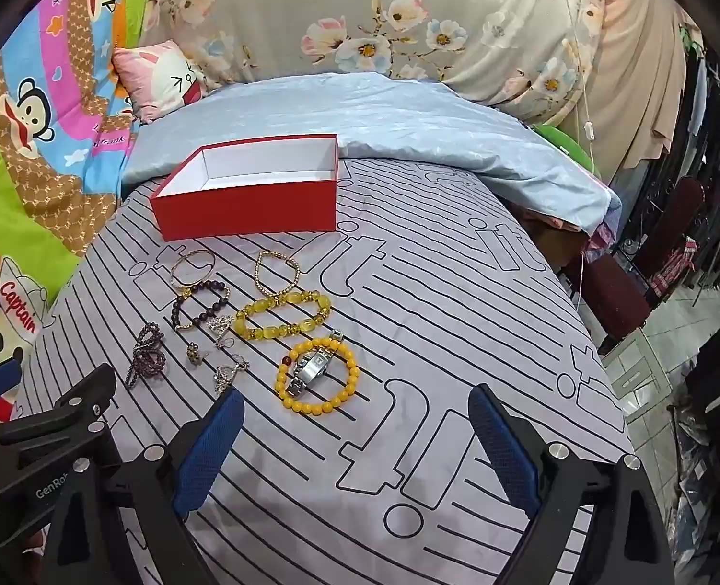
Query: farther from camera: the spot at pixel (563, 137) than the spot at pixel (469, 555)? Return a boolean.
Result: true
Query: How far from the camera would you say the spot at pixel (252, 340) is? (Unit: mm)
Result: 239 mm
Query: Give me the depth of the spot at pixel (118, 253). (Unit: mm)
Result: 304 mm
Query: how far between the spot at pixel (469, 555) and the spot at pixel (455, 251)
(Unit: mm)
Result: 302 mm
